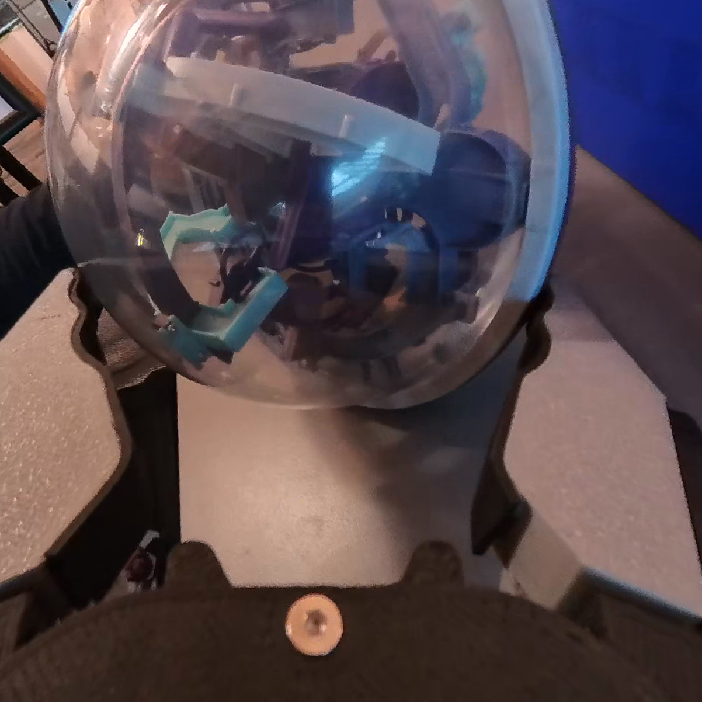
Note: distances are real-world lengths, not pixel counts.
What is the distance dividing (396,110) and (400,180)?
1.4cm

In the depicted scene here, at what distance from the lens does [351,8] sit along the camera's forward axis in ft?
0.291

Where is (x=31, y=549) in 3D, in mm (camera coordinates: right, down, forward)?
(-41, 25, 60)

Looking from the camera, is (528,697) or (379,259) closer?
(528,697)

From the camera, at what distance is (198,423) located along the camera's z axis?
8.84 inches

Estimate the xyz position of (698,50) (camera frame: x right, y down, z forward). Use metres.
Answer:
(0.086, -0.075, 0.117)

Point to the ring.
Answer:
(535,81)

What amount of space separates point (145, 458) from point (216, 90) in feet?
0.653

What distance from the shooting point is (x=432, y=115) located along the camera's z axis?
0.304ft

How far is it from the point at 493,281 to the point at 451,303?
0.034 ft

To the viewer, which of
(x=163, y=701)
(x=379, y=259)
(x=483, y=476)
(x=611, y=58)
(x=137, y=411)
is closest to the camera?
(x=163, y=701)

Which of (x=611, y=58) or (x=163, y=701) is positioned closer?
(x=163, y=701)

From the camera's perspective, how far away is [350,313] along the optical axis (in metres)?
0.109

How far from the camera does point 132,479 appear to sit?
0.073 metres

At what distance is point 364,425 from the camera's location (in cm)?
18.9

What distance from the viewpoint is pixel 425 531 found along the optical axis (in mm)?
160

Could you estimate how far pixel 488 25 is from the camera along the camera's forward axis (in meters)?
0.087

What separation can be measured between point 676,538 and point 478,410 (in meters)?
0.106
